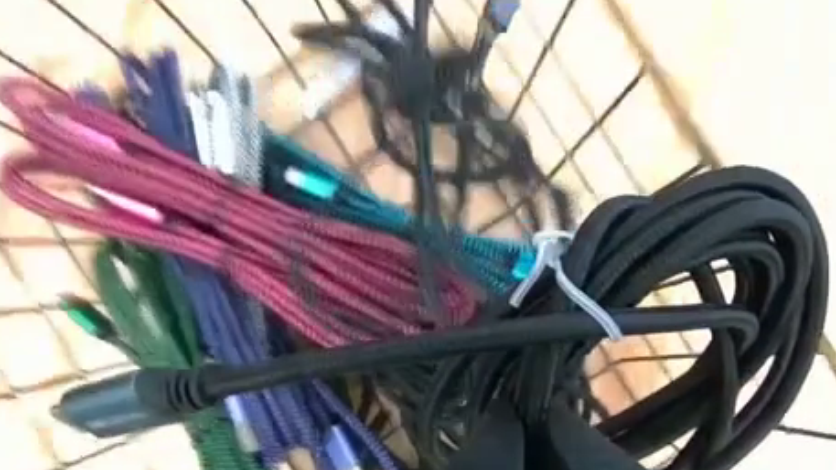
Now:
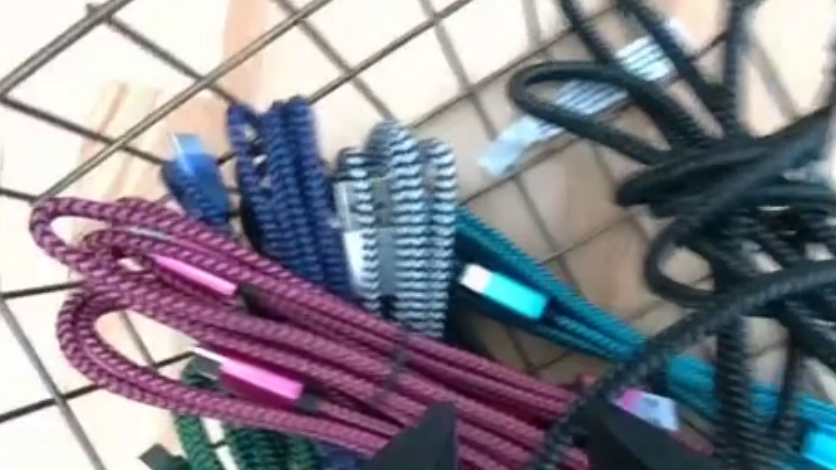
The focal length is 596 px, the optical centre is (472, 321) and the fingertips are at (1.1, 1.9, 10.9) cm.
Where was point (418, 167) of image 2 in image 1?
[240, 91]
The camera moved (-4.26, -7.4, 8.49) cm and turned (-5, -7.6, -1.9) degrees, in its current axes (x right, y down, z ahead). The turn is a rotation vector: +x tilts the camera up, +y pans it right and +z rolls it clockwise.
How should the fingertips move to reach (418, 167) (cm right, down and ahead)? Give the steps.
Same point in image 1: (240, 91)
Lens distortion: small
With the camera's turn undone = (240, 91) rotated by (5, 7.6, 1.9) degrees = (329, 34)
Shift in y = 34 − 167 = -133 px
Pixels from centre = 34 − 321 = -287 px
Depth = (focal length × move down − pixels from centre × move ahead) ÷ shift = (596 × (-7.4) − (-287) × 8.49) ÷ (-133) = (-4410.4 − (-2436.63)) ÷ (-133) = -1973.77 ÷ (-133) = 14.8 cm
Right of the camera = (x − centre x) × depth ÷ focal length = (418 − 472) × 14.8 ÷ 596 = -1.3 cm
Down from the camera = (y − centre y) × depth ÷ focal length = (167 − 321) × 14.8 ÷ 596 = -3.8 cm
Offset = (right, down, depth) − fingertips = (-1.3, -3.8, 14.8) − (1.1, 1.9, 10.9) = (-2.4, -5.7, 3.9) cm
Between the fingers? no
